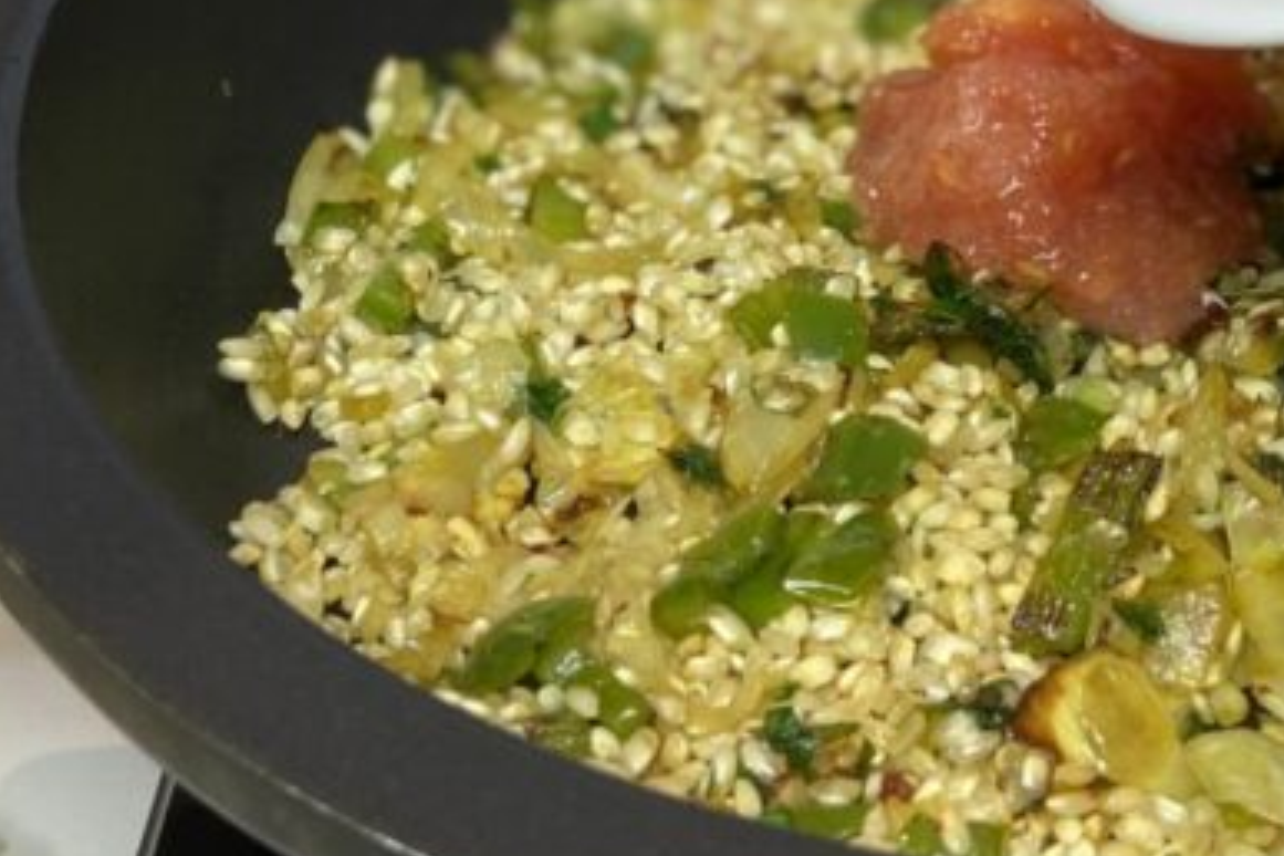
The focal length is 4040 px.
The depth of the green pepper piece at [1086, 552] is 47.3 cm.
The depth of pixel [373, 419] is 50.5 cm.
The depth of pixel [423, 310] is 51.9 cm.
